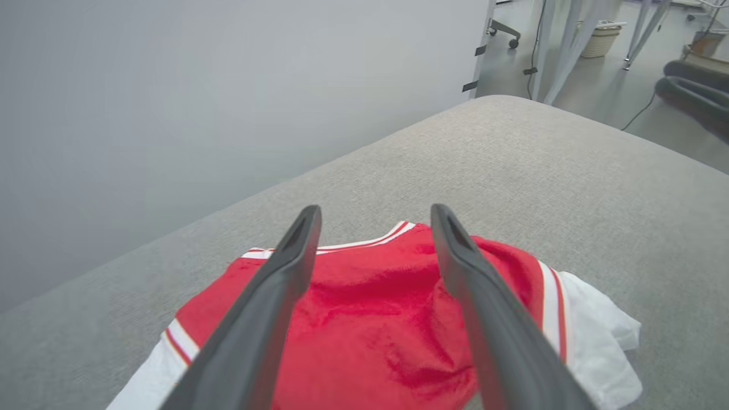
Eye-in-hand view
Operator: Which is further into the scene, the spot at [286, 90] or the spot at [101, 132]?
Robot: The spot at [286, 90]
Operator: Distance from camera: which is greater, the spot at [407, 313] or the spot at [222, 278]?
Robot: The spot at [222, 278]
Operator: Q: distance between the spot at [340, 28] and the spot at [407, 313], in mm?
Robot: 483 mm
